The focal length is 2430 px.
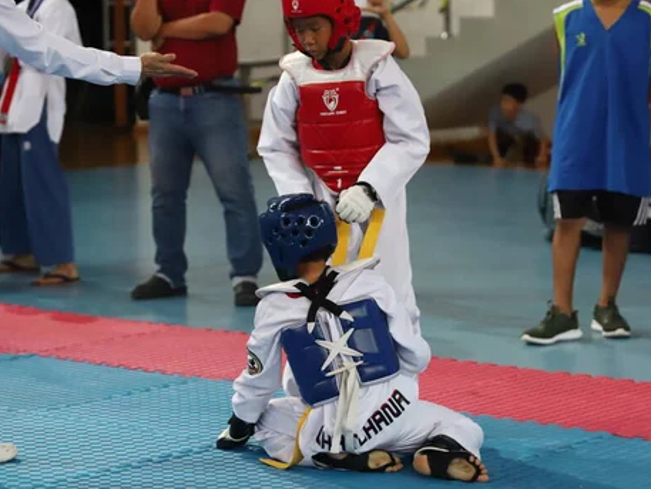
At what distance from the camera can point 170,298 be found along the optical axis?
1228 cm

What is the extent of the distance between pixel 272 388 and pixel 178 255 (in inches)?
207

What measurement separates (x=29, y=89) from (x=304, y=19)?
5.28m

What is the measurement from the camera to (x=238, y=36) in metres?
26.4

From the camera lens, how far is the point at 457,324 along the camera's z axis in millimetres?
11172

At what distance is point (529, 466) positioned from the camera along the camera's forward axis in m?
7.09

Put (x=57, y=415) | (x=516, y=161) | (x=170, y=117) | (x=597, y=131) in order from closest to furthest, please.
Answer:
1. (x=57, y=415)
2. (x=597, y=131)
3. (x=170, y=117)
4. (x=516, y=161)

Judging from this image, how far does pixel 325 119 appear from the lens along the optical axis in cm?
788

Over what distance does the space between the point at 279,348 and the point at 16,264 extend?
22.8 ft

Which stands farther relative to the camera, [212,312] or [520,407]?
[212,312]

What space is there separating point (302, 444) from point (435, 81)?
1685 centimetres

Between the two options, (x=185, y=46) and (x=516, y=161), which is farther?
(x=516, y=161)

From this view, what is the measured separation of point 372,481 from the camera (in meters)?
6.82

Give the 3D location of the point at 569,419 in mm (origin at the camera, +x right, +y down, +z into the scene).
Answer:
(808, 582, 8045)

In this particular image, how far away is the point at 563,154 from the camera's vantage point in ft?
33.5

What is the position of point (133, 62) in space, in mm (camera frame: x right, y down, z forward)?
(-570, -540, 7195)

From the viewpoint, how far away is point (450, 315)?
37.9 feet

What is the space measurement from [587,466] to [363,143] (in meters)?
1.42

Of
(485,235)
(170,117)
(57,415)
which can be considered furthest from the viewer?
(485,235)

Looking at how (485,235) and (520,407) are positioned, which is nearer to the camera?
(520,407)

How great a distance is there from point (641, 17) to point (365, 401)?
3.61 meters

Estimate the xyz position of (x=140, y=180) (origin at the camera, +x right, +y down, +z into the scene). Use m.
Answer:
(-1.59, -0.55, 20.84)

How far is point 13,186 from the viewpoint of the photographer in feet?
43.5
